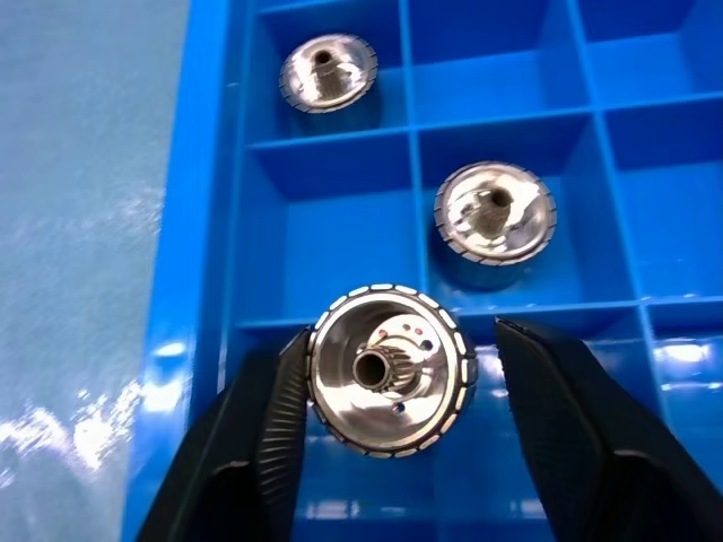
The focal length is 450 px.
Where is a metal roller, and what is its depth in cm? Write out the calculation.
Pixel: (390, 360)
Endpoints: (327, 310), (446, 429)
Apparent span = sqrt((446 - 327)**2 + (429 - 310)**2) = 168 px
Physical span ~ 3.8 cm
Distance = focal length * physical span / apparent span = 450 * 3.8 / 168 = 10.2 cm
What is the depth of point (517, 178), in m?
0.136
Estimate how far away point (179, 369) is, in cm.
10.4
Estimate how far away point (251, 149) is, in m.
0.143
